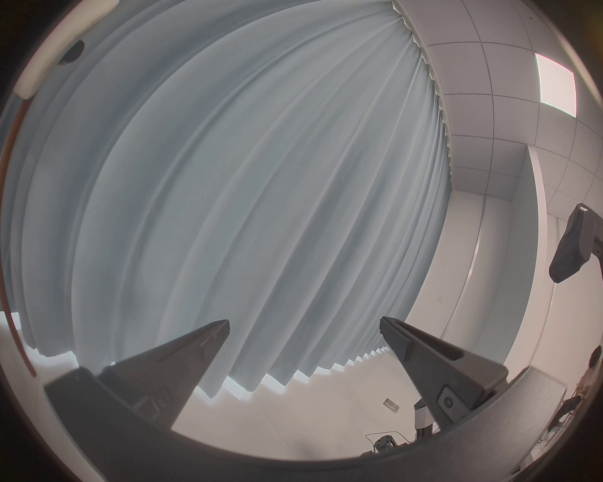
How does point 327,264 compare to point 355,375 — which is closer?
point 327,264

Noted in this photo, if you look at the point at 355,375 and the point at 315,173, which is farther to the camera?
the point at 355,375

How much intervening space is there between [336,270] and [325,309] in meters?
0.17

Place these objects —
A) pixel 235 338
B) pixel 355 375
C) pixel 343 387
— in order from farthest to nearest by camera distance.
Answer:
pixel 355 375, pixel 343 387, pixel 235 338

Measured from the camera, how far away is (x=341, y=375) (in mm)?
935

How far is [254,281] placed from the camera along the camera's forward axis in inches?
16.30

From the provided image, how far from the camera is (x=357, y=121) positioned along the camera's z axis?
0.45m

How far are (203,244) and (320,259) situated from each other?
13.95 inches

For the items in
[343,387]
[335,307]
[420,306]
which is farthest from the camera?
[420,306]

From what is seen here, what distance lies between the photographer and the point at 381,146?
0.56 m

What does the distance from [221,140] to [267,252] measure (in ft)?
0.95

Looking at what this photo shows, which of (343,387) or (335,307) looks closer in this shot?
(335,307)

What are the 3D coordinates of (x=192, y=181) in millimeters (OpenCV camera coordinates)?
(-230, -127, 292)

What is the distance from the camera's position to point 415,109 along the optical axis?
0.70 m

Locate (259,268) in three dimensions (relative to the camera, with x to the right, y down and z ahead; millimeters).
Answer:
(-111, 69, 416)

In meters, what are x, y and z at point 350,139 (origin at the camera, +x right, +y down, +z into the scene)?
(0.151, -0.317, 0.440)

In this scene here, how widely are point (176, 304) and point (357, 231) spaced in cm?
65.8

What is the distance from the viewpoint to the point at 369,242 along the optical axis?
662mm

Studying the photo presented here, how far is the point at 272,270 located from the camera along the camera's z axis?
41.5 cm

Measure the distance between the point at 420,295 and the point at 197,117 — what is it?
9.335 feet

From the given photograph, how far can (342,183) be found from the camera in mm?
552

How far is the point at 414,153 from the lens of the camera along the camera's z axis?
2.704 feet

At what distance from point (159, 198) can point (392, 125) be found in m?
0.88
